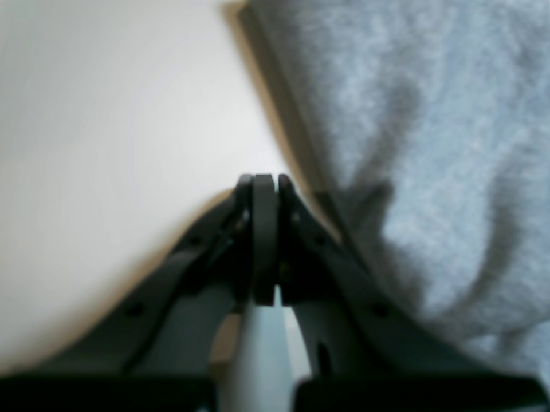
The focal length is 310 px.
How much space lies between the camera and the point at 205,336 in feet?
0.27

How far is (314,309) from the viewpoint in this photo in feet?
0.27

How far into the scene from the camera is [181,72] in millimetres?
107

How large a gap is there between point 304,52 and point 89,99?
7.4 cm

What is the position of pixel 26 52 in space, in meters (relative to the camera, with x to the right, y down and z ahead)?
(-0.077, -0.048, 0.093)

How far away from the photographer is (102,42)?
0.10 m

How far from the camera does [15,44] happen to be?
91 mm

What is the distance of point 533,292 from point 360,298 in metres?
0.11

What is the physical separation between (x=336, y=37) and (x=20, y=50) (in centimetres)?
10.2

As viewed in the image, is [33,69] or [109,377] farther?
[33,69]

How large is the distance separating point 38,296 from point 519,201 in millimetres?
193

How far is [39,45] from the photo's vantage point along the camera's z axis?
0.307 ft

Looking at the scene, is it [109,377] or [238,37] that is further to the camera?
[238,37]

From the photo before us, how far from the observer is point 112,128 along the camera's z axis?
0.331 feet

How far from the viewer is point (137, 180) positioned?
104 millimetres

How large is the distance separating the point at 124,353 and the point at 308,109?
9.6 centimetres

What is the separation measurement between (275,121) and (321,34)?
0.03 meters

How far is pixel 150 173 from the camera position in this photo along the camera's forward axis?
0.10m

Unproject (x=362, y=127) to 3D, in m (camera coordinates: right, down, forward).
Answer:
(0.032, -0.029, 0.118)

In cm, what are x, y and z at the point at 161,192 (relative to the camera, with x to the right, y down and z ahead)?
(-3.9, -0.5, 10.6)
